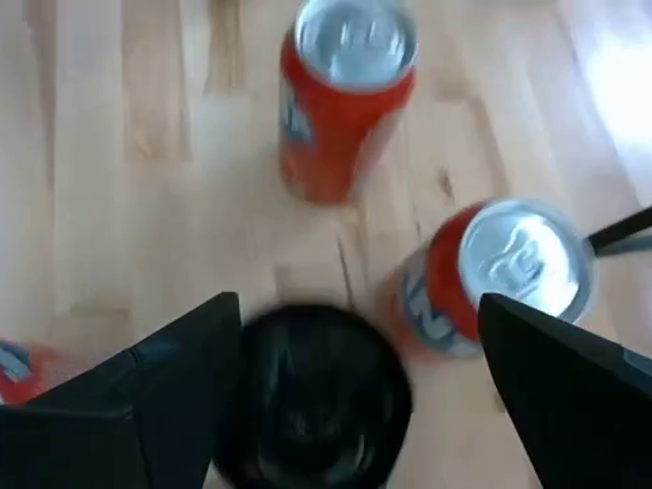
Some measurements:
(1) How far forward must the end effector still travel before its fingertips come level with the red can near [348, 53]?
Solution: 0.112 m
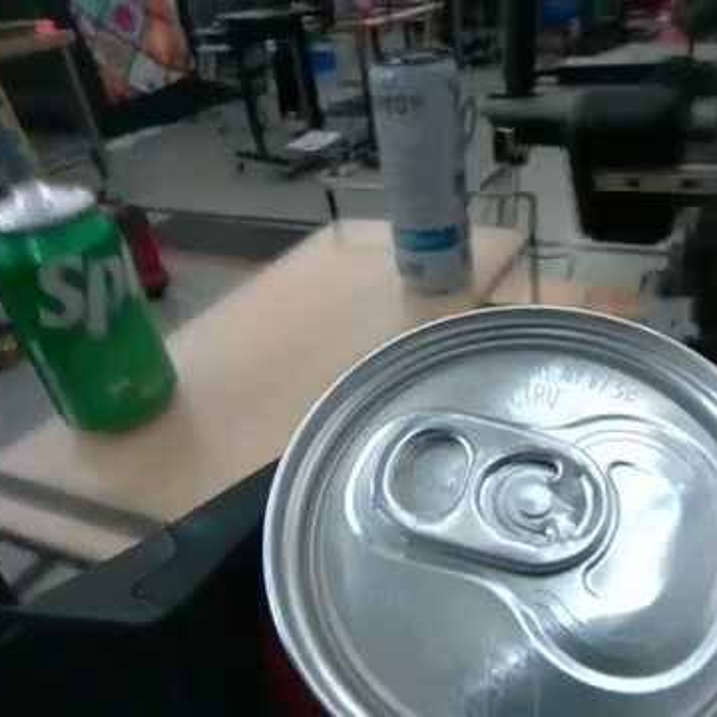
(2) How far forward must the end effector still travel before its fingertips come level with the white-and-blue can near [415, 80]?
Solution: 0.330 m
